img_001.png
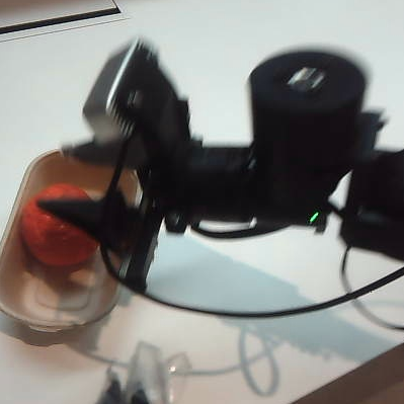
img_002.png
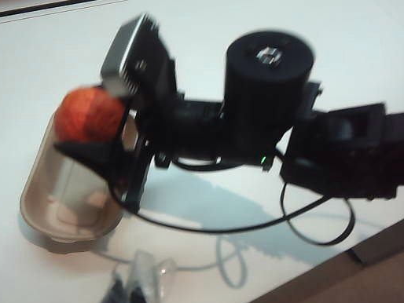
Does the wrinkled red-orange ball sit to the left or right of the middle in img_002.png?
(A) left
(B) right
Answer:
A
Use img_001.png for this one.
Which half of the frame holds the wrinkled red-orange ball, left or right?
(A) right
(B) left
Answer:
B
